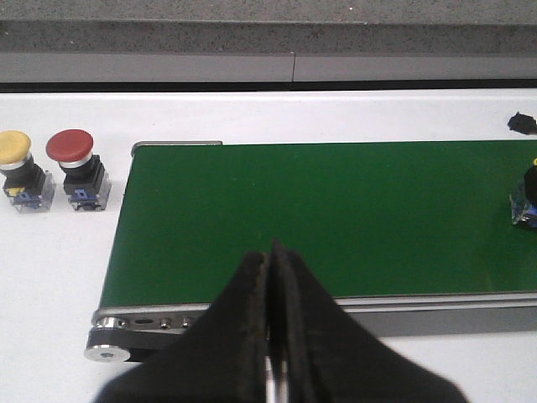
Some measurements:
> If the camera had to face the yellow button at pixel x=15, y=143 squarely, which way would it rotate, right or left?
left
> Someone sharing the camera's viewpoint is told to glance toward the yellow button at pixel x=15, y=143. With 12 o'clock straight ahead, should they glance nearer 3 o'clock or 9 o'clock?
9 o'clock
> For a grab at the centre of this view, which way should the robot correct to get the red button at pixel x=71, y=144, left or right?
left
